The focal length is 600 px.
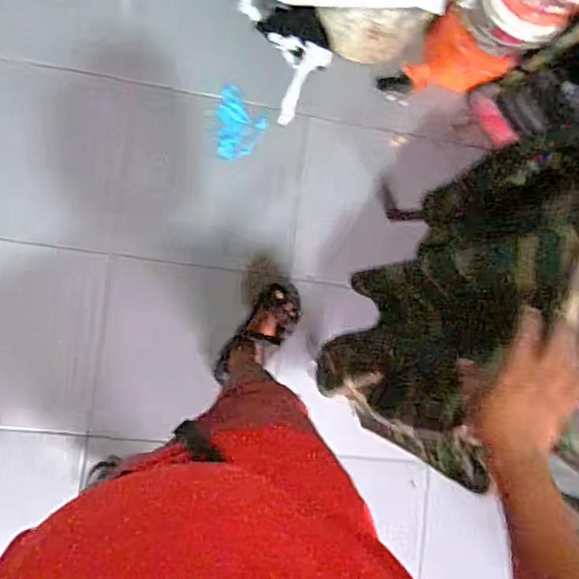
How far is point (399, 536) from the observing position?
1455 mm

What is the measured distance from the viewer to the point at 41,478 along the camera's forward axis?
128.3 centimetres

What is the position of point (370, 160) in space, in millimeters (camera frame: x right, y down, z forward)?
(192, -306, 1427)

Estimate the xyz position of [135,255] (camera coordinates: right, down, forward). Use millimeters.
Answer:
(-347, -77, 1355)

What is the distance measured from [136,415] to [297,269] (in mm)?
488

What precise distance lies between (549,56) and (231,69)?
71.6 cm

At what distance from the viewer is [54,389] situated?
1309 mm

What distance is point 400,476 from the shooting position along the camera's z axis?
4.838 ft

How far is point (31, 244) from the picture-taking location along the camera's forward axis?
1310 millimetres

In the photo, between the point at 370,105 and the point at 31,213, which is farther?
the point at 370,105

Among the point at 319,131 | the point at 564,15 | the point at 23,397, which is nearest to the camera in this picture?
the point at 564,15

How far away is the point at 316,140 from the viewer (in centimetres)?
142.8

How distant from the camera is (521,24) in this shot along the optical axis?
1.17 metres

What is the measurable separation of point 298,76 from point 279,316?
578mm

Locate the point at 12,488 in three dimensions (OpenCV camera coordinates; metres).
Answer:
(-0.588, 0.422, 1.275)

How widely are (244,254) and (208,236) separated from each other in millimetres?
92

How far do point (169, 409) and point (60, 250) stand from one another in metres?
0.42

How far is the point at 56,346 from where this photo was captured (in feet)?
4.33

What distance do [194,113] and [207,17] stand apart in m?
0.24

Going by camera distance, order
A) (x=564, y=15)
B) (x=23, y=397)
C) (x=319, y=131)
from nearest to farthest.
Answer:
1. (x=564, y=15)
2. (x=23, y=397)
3. (x=319, y=131)

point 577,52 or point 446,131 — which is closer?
point 577,52

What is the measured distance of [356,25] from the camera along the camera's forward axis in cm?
129.0

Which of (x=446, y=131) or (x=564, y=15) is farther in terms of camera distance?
(x=446, y=131)
